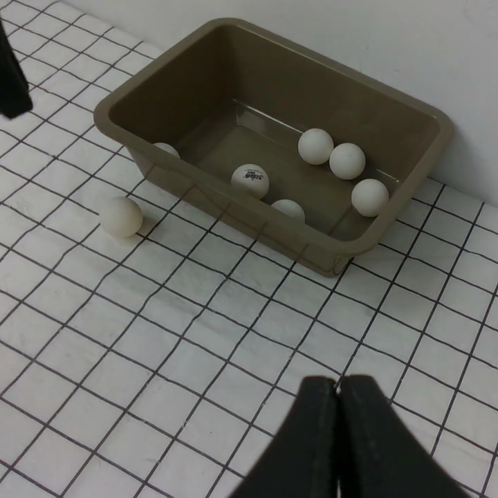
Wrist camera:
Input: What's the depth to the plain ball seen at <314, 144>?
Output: Approximately 700 millimeters
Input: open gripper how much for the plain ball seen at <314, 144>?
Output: Approximately 40 millimeters
